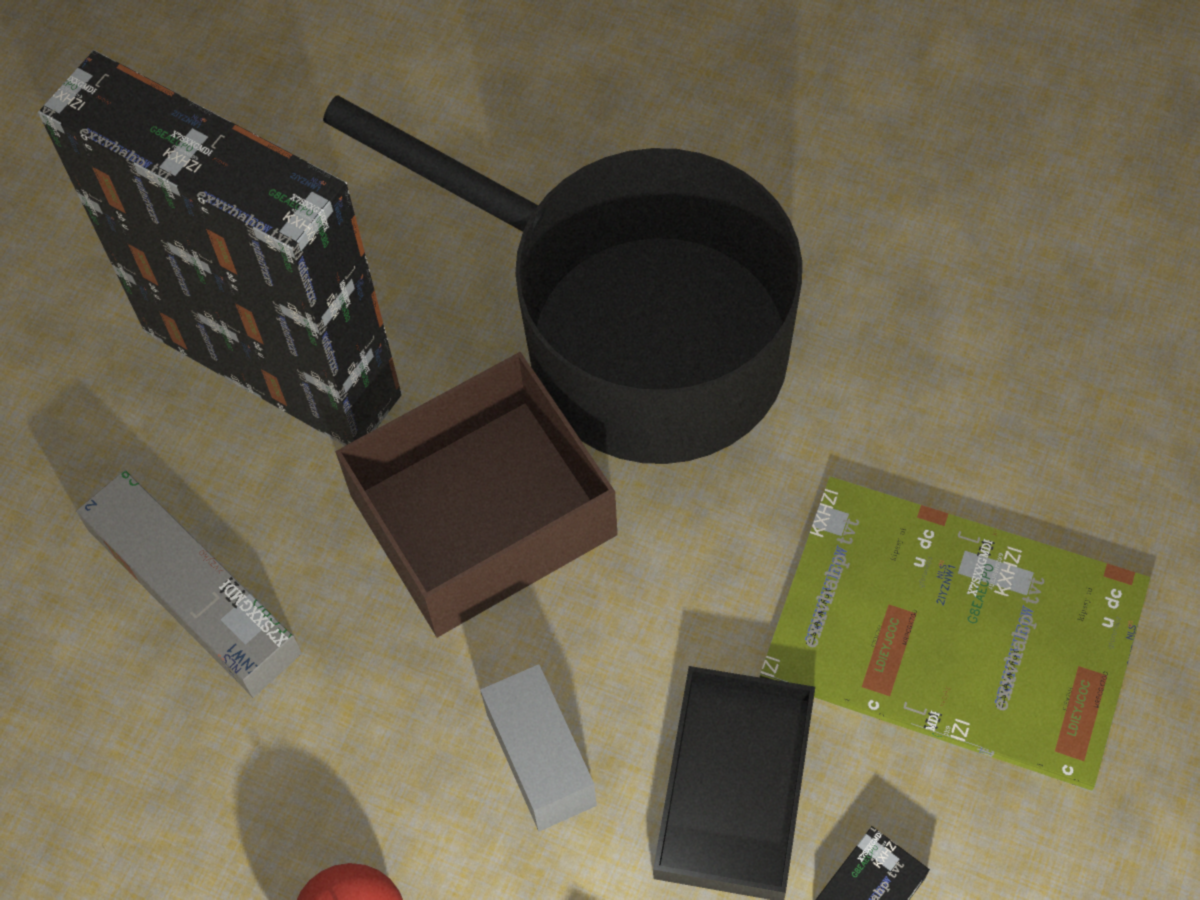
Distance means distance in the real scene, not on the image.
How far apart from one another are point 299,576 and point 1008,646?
49.8 cm

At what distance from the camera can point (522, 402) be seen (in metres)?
1.430

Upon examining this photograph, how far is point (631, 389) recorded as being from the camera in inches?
51.52

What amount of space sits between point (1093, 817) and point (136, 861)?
637 millimetres

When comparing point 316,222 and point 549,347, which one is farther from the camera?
point 549,347

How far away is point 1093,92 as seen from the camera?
1545 millimetres

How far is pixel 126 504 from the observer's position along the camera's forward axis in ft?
4.493

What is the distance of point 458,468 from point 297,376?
13.8 centimetres

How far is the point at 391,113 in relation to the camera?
1.557 metres

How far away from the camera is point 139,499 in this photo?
1371 millimetres

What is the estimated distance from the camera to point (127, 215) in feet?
4.214

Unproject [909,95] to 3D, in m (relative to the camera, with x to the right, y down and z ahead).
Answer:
(0.247, -0.283, 1.549)

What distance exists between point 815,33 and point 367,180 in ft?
1.258

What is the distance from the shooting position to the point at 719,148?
1532 mm

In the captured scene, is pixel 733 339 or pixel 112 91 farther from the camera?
pixel 733 339

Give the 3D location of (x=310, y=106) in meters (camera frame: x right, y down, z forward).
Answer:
(-0.233, -0.276, 1.562)

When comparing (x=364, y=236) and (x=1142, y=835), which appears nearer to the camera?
(x=1142, y=835)
